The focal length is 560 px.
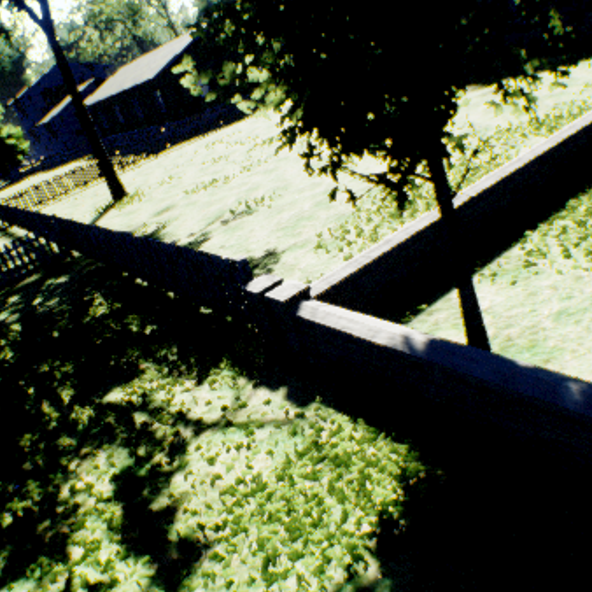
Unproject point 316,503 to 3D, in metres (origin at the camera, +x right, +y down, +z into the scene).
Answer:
(0.16, 1.89, 5.14)

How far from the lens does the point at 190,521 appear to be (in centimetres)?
548

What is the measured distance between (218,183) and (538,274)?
14.7m

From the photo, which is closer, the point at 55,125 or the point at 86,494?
the point at 86,494

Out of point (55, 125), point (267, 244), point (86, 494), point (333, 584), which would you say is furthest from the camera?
point (55, 125)

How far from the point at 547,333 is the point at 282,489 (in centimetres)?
342

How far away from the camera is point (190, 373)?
320 inches

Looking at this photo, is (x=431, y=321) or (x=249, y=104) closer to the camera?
(x=249, y=104)

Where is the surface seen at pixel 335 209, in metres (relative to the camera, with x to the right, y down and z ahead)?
(0.86, -2.01, 13.09)

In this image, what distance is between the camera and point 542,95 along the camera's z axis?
16.5 metres

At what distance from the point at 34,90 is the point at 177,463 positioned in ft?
230

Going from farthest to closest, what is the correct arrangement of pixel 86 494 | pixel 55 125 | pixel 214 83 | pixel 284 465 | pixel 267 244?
pixel 55 125, pixel 214 83, pixel 267 244, pixel 86 494, pixel 284 465

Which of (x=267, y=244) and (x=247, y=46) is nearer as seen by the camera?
(x=247, y=46)

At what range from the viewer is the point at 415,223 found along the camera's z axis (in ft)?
27.5

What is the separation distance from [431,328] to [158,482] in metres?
3.82

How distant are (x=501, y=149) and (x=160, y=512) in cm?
1105

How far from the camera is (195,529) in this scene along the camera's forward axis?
5.36m

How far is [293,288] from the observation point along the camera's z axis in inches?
284

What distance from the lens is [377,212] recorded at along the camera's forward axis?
38.1ft

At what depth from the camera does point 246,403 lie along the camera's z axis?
6.94m

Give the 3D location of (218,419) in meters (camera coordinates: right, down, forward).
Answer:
(-0.99, 1.53, 6.90)

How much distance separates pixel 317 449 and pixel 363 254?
3094 mm

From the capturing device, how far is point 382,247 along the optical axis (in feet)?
26.3
